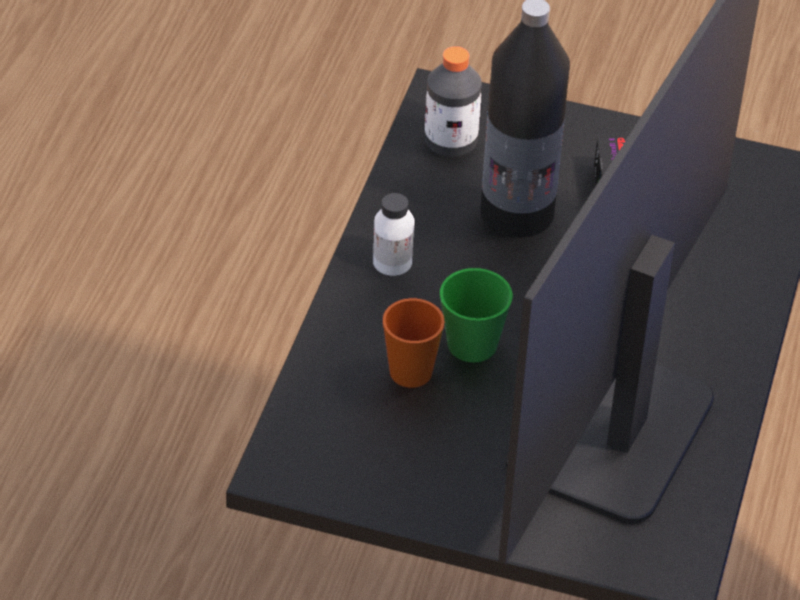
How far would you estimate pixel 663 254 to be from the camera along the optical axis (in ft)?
8.11

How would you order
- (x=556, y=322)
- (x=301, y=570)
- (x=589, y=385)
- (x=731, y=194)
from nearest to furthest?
(x=556, y=322)
(x=589, y=385)
(x=731, y=194)
(x=301, y=570)

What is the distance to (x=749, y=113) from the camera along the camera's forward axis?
4436 mm

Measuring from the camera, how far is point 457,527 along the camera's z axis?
2577mm

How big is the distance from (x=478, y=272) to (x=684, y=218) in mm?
249

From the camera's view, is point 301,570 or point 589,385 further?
point 301,570

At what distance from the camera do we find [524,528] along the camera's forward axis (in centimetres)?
242.6

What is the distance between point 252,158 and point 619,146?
1480mm

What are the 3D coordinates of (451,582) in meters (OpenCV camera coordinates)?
(0.077, 0.423, 3.678)

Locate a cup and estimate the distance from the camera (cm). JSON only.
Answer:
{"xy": [412, 340], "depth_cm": 272.6}

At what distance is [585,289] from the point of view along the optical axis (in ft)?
7.58

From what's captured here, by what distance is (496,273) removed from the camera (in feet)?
9.32

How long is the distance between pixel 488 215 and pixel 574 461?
0.38 meters

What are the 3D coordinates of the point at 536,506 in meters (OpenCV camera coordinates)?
(0.136, 0.205, 2.442)

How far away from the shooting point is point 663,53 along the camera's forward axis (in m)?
4.54

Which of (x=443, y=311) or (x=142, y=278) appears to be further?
(x=142, y=278)

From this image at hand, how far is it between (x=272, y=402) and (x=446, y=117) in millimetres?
453

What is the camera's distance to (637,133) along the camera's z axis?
2290mm
